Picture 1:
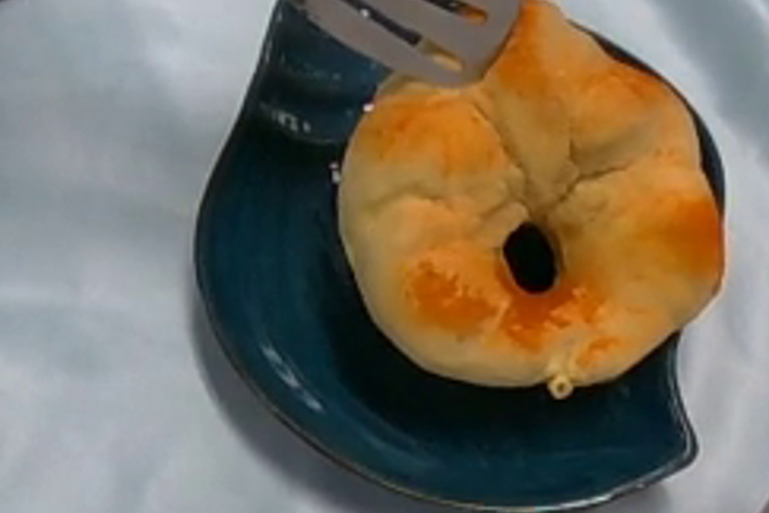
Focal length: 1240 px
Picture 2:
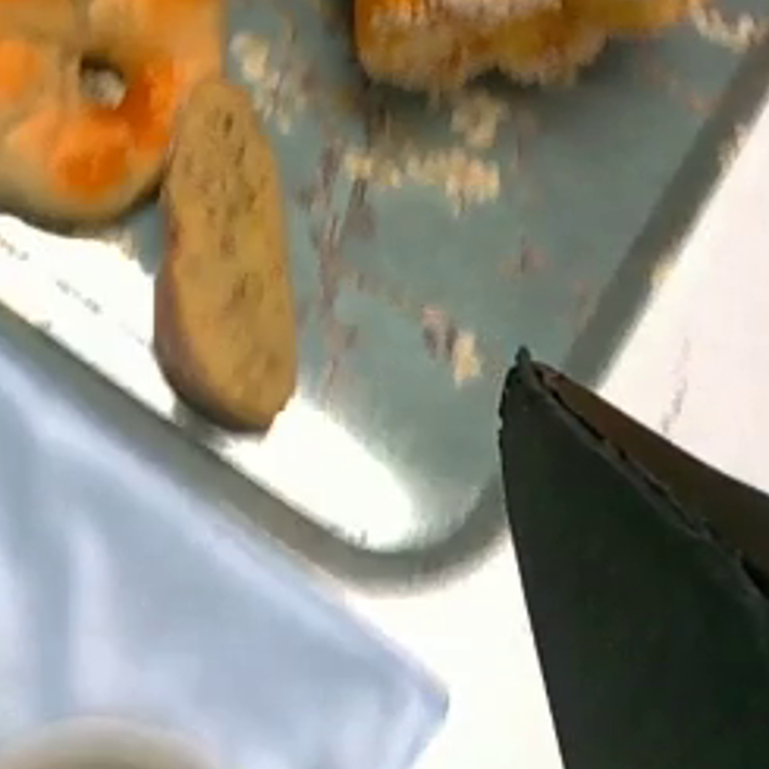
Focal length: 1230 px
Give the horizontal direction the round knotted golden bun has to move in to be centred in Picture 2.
Right
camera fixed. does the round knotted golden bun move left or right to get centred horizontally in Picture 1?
Left
